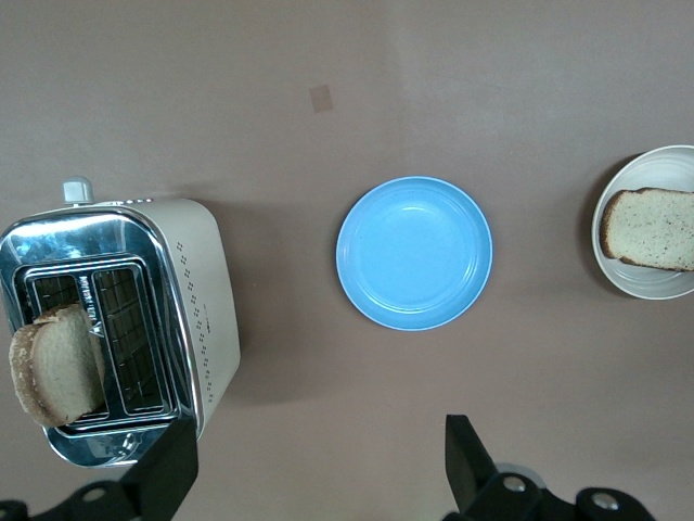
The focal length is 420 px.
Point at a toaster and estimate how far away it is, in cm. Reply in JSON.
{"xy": [141, 261], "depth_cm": 36.5}
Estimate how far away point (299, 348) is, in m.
0.578
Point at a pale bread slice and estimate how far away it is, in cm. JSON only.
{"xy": [56, 360], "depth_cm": 35.7}
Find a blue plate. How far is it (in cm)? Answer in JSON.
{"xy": [415, 238], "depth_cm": 54.5}
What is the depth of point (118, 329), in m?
0.391
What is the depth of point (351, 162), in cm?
53.2
